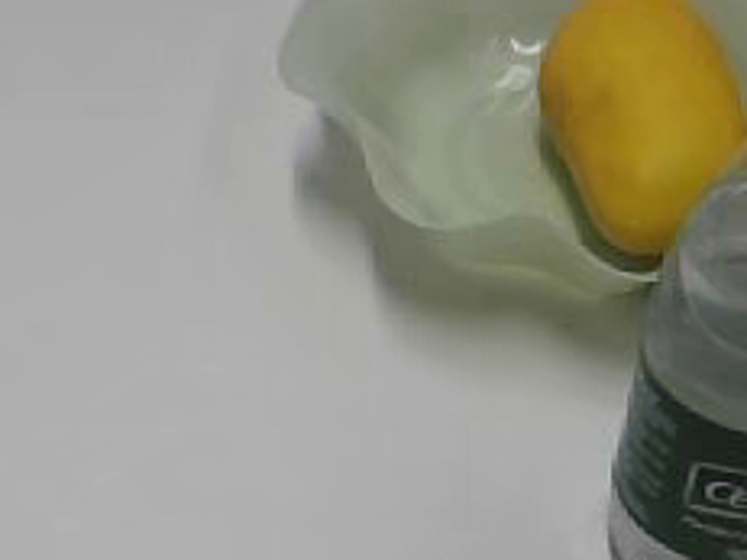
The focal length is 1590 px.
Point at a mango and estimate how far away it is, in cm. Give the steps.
Pixel: (641, 105)
Opposite edges: (563, 158), (731, 74)
Size in pixels = √((731 − 563)² + (158 − 74)²) = 188 px
Physical size ≈ 6.0 cm
Distance = focal length × physical size ÷ size in pixels = 1590 × 6.0 ÷ 188 = 50.7 cm
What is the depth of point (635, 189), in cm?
49.6
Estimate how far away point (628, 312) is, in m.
0.512
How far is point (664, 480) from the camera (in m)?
0.400
